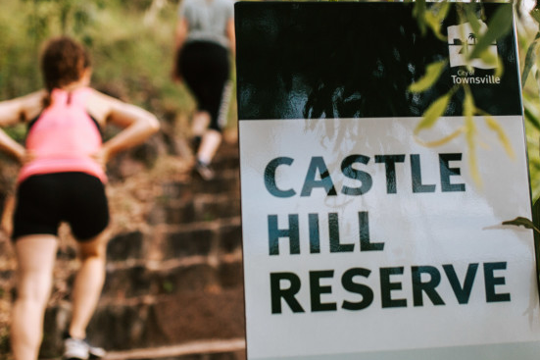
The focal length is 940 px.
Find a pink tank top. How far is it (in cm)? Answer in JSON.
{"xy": [64, 137], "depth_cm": 395.9}
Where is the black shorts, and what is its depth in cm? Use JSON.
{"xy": [61, 205], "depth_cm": 387.2}
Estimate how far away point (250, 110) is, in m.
2.512
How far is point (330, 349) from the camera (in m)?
2.456
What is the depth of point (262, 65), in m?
2.521
